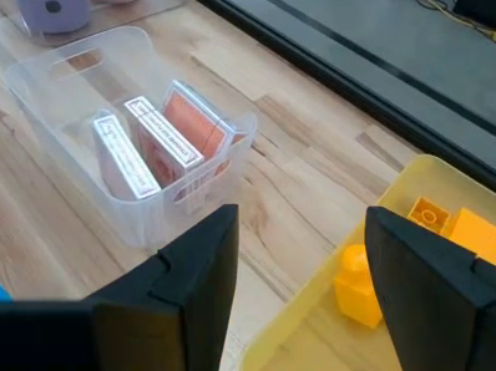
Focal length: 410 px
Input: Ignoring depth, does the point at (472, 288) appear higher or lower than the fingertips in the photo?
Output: lower
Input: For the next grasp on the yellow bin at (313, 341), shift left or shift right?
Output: right
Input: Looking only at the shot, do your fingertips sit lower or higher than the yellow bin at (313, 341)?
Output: higher
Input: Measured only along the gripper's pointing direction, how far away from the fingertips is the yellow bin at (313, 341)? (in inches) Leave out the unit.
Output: 5.6
